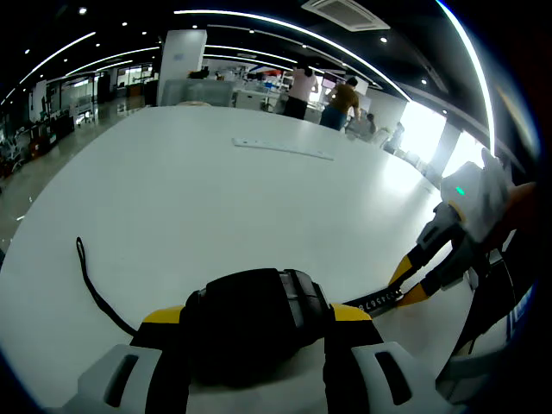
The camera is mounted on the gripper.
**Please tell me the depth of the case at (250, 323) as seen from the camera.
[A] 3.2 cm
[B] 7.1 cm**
B

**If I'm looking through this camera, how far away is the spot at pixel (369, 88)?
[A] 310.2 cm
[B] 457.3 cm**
B

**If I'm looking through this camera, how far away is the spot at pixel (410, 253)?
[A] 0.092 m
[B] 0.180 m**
B

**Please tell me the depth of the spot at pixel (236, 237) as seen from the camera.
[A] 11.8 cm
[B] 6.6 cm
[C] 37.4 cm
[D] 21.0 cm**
D

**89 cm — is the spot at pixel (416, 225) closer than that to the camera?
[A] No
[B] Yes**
B

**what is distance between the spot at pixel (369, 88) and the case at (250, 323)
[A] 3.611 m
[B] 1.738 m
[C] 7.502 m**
C

